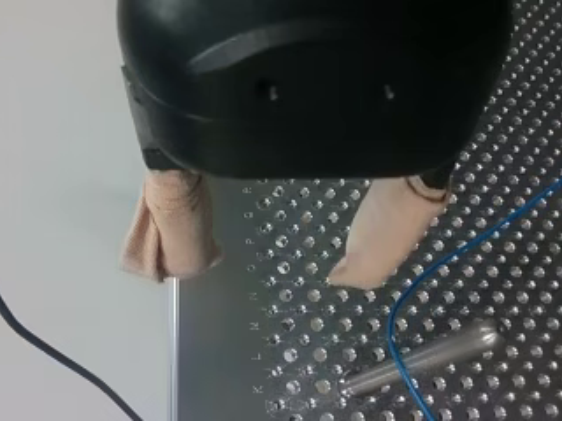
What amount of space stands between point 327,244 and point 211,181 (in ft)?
0.311

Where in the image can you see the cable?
(490, 230)

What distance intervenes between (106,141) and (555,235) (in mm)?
355

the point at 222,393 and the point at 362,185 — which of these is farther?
the point at 362,185

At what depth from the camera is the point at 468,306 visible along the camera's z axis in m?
0.389

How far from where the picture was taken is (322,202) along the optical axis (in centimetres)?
39.8

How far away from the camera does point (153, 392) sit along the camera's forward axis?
316mm

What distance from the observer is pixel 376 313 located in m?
0.370

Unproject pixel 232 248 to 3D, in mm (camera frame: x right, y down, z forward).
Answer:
(-33, 26, 365)

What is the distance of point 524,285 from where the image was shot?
0.407 m

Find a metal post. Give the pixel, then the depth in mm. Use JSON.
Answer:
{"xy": [422, 360], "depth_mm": 243}

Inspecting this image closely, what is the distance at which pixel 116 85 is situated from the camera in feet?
1.357

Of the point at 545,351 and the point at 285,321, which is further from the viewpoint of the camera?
the point at 545,351

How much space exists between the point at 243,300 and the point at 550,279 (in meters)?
0.237

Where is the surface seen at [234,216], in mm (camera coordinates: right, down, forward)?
(-33, 4, 375)

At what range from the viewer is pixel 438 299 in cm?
38.5

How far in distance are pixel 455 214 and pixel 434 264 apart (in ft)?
0.164

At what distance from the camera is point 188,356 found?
1.072ft

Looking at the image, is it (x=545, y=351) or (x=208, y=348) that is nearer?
(x=208, y=348)
